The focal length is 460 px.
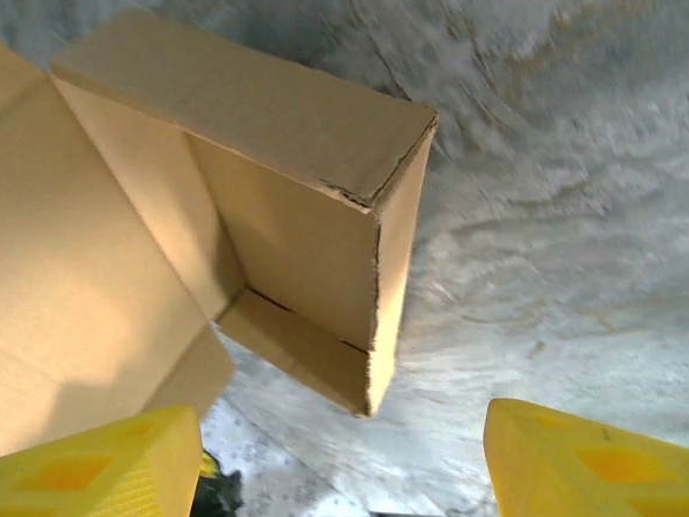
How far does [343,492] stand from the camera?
820 millimetres

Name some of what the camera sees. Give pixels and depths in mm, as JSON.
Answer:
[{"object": "paper box", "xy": [290, 236], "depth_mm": 315}]

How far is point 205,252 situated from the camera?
36.1cm

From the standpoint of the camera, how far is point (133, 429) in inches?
3.15

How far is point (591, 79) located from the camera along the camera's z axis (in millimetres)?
172

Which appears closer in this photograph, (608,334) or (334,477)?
(608,334)

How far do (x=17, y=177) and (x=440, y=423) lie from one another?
0.380 m

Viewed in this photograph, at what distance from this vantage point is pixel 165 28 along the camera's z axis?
19.7 centimetres

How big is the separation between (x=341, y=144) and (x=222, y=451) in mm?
782

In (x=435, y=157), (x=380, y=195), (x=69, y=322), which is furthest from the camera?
(x=69, y=322)

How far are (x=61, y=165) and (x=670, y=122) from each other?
26.5 centimetres

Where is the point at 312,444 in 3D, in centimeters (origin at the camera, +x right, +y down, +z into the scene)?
(-5.0, 28.6, 71.3)

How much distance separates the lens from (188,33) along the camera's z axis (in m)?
0.195

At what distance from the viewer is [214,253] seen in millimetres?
370

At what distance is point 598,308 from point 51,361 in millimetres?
310

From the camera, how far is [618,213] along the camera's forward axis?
0.202m

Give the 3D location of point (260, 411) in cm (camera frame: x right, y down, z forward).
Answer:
(-13.7, 24.7, 74.6)

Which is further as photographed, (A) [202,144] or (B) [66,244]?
(A) [202,144]
